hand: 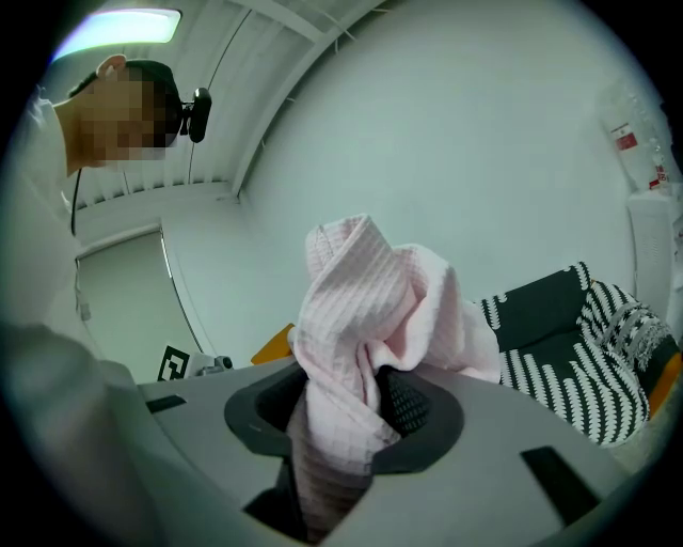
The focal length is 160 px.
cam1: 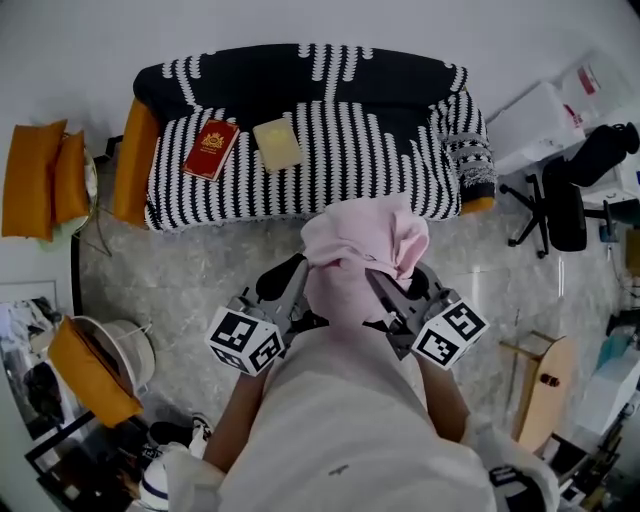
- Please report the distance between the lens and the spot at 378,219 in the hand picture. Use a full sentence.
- Measured from the camera, the spot at 378,219 in the hand picture is 0.978 m away.
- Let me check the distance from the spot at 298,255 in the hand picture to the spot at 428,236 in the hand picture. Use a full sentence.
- A string stretched from the spot at 298,255 in the hand picture to the spot at 428,236 in the hand picture would measure 1.099 m.
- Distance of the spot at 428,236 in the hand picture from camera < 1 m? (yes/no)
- yes
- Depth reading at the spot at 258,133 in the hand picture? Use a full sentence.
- The picture puts the spot at 258,133 in the hand picture at a depth of 1.147 m.
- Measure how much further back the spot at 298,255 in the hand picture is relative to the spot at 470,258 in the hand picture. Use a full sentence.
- With the spot at 470,258 in the hand picture set to zero depth, the spot at 298,255 in the hand picture sits at 0.729 m.
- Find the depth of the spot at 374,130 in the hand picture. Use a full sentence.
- The camera sees the spot at 374,130 in the hand picture at a depth of 0.813 m.
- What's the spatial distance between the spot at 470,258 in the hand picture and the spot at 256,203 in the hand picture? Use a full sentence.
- As the crow flies, the spot at 470,258 in the hand picture to the spot at 256,203 in the hand picture is 2.047 m.
